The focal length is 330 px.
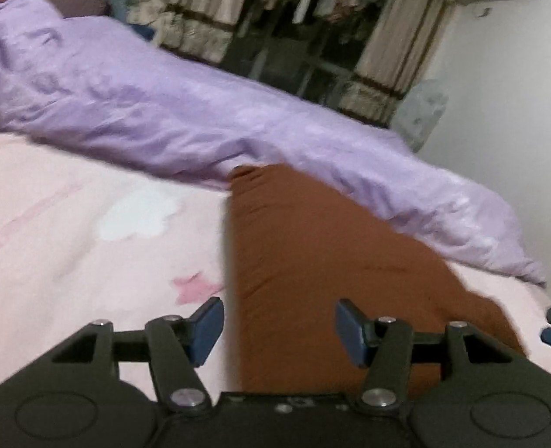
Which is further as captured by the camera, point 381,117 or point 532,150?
point 381,117

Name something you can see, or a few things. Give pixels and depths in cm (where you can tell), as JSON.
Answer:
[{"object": "rolled purple duvet", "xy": [190, 115], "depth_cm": 62.0}, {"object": "pink bedspread", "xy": [38, 246], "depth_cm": 26.5}, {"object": "folded brown garment", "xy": [321, 254]}]

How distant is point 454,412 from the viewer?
1.91 inches

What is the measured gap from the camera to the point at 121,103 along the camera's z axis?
497 millimetres

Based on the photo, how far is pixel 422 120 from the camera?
2.20 m

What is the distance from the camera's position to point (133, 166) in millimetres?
462

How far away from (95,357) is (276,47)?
3.52 m

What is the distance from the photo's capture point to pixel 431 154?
2.23 m

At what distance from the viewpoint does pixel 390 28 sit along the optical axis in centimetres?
205.3

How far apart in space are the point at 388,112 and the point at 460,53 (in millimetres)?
830

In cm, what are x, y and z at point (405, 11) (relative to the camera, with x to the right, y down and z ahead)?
(100.9, -166.6, 197.6)

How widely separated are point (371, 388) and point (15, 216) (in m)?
0.39

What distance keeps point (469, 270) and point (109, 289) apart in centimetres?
67.9

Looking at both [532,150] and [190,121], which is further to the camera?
[532,150]

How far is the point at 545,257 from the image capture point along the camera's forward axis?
1149 millimetres

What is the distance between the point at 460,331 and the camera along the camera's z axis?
0.08 metres

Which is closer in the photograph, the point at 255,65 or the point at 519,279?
the point at 519,279

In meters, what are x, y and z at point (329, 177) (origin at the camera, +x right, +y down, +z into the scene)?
(0.101, -0.087, 0.597)
